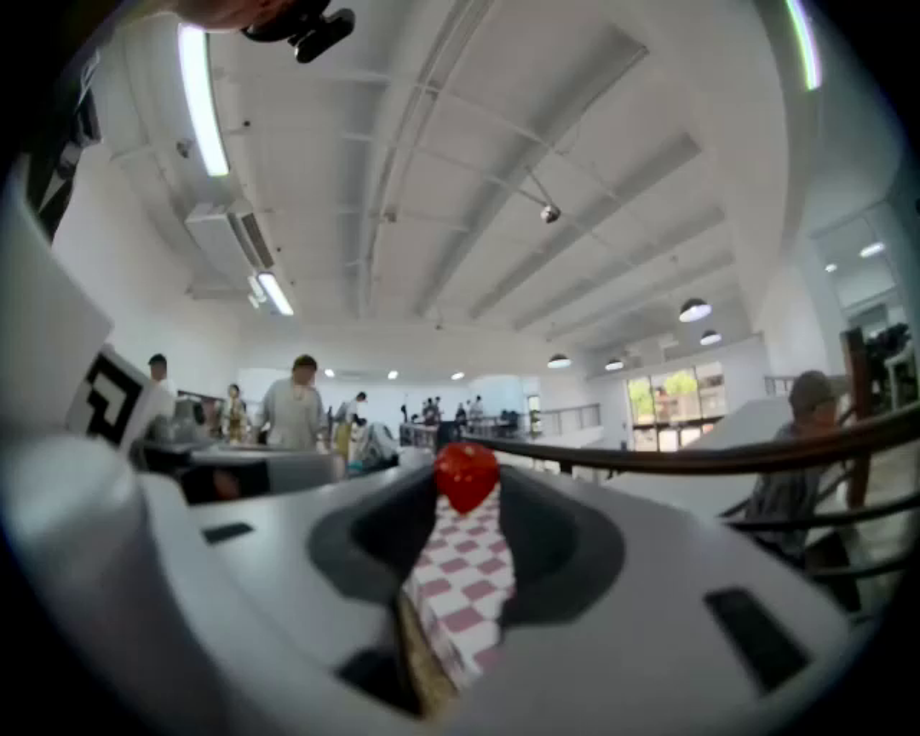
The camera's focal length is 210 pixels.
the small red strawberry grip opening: 2.8 cm
